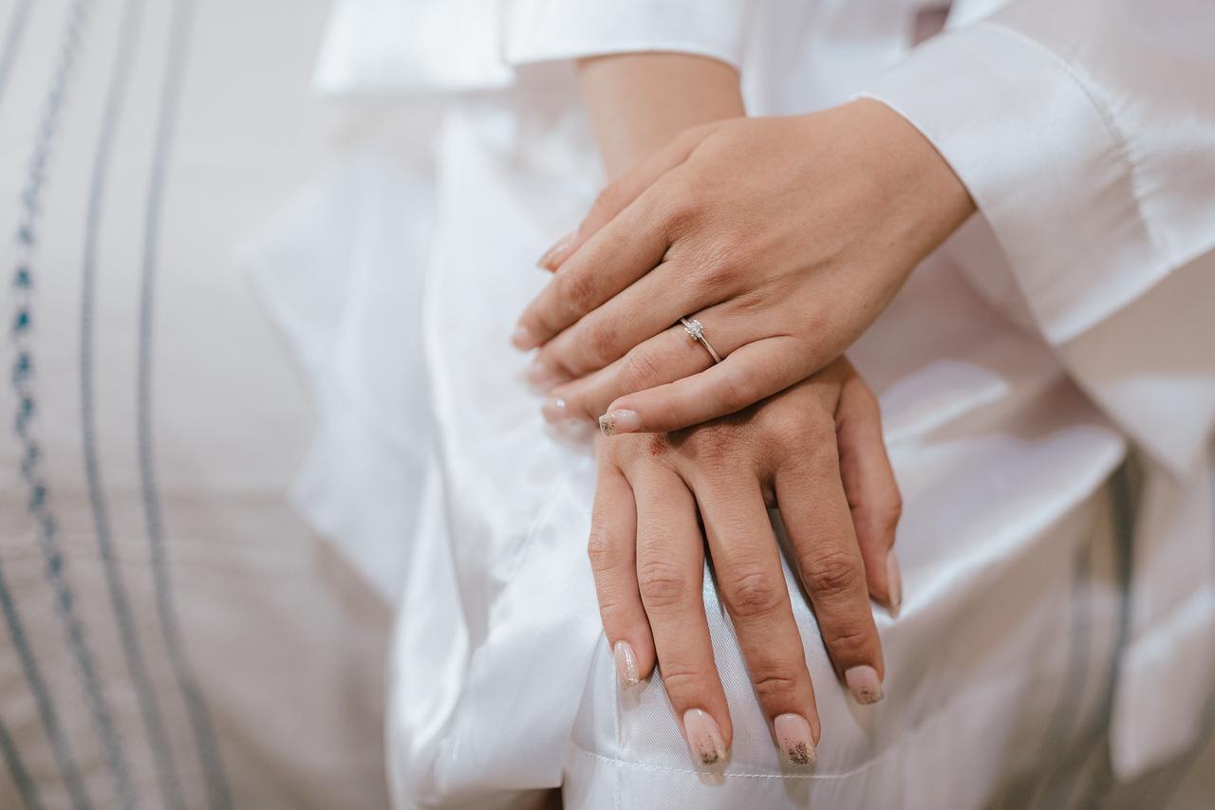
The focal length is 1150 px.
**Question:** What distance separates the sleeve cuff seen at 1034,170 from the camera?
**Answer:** It's about 33.3 cm away.

